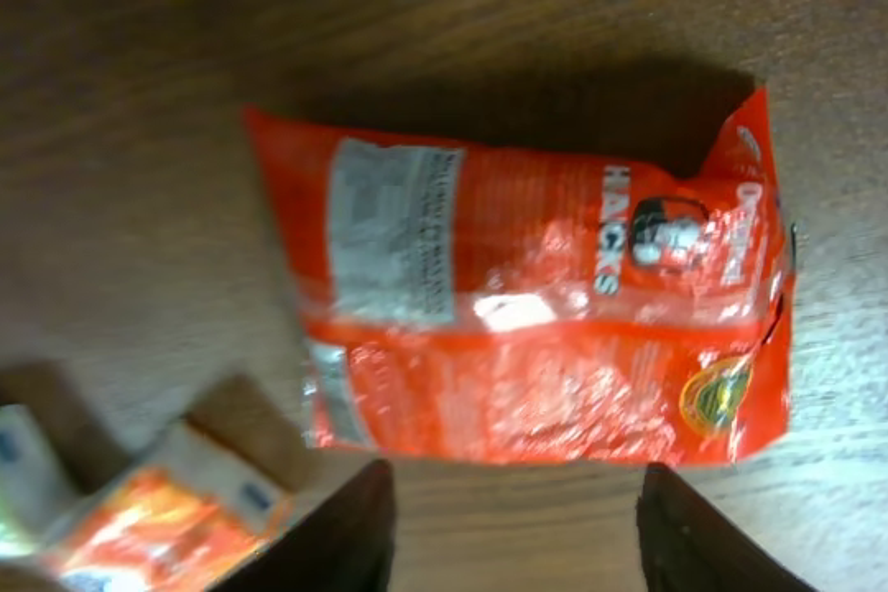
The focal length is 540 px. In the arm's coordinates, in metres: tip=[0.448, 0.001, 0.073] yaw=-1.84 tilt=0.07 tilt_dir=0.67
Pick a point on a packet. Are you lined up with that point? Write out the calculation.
Packet: pixel (188, 515)
Going straight down, the gripper lands at: (525, 361)
Error right in the image ≈ -0.116 m
Error up in the image ≈ -0.072 m
Image right, in the arm's axes = (cos(yaw), sin(yaw)) = (cos(-1.84), sin(-1.84)) = (-0.266, -0.964)
Image up, in the arm's axes = (-sin(yaw), cos(yaw)) = (0.964, -0.266)
Move = error right * image right + error up * image up = -0.116 * (-0.266, -0.964) + (-0.072) * (0.964, -0.266) = (-0.039, 0.131) m
Target = tip + move = (0.448, 0.001) + (-0.039, 0.131) = (0.409, 0.132) m
Distance to move = sqrt((-0.039)^2 + 0.131^2) = 0.137 m
Lined up (within 0.02 m)? 0.137 >= 0.02, so no
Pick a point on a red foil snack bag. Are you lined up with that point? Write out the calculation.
Red foil snack bag: pixel (543, 293)
Going straight down, the gripper lands at: (525, 361)
Error right in the image ≈ 0.004 m
Error up in the image ≈ 0.020 m
Image right, in the arm's axes = (cos(yaw), sin(yaw)) = (cos(-1.84), sin(-1.84)) = (-0.266, -0.964)
Image up, in the arm's axes = (-sin(yaw), cos(yaw)) = (0.964, -0.266)
Move = error right * image right + error up * image up = 0.004 * (-0.266, -0.964) + 0.020 * (0.964, -0.266) = (0.018, -0.009) m
Target = tip + move = (0.448, 0.001) + (0.018, -0.009) = (0.466, -0.008) m
Distance to move = sqrt(0.018^2 + (-0.009)^2) = 0.02012 m
Lined up (within 0.02 m)? 0.02012 >= 0.02, so no
